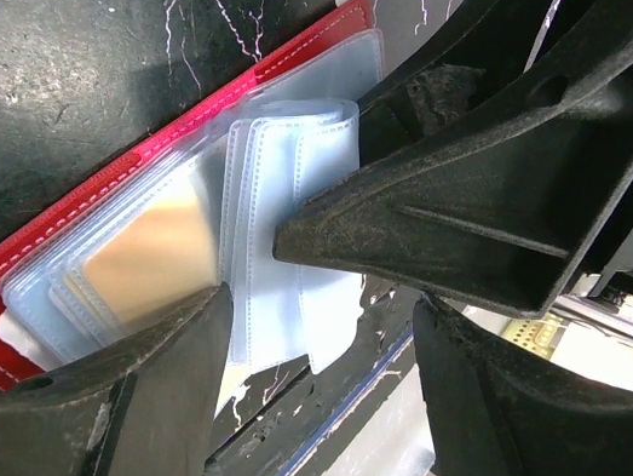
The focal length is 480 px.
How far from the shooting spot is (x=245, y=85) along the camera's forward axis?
5.44 inches

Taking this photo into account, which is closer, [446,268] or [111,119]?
[111,119]

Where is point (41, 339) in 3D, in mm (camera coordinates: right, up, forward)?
(-64, -24, 110)

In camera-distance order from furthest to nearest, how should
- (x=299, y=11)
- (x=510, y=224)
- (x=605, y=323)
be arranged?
(x=605, y=323) → (x=299, y=11) → (x=510, y=224)

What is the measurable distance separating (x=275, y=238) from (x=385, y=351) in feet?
0.792

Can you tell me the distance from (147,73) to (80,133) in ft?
0.072

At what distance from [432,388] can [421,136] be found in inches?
2.97

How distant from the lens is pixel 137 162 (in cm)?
12.0

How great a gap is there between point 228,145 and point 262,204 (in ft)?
0.059

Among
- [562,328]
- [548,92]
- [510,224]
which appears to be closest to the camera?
[548,92]

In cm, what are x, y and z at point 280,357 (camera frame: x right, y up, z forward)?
(-1.2, -4.0, 16.0)

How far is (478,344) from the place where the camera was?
0.095 metres

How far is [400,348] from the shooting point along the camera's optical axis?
0.359m

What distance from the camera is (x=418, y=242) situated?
13.2 cm

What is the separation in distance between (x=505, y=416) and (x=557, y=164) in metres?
0.074

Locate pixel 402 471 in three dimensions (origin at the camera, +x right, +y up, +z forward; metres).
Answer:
(0.105, -0.284, 0.572)

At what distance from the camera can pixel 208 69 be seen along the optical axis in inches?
5.13

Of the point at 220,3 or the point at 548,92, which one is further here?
the point at 220,3

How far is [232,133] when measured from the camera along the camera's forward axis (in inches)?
4.72

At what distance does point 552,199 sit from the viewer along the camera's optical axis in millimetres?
124

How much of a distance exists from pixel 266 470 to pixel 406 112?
21.2cm

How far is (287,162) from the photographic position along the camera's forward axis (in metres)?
0.122

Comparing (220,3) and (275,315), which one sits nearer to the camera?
(220,3)
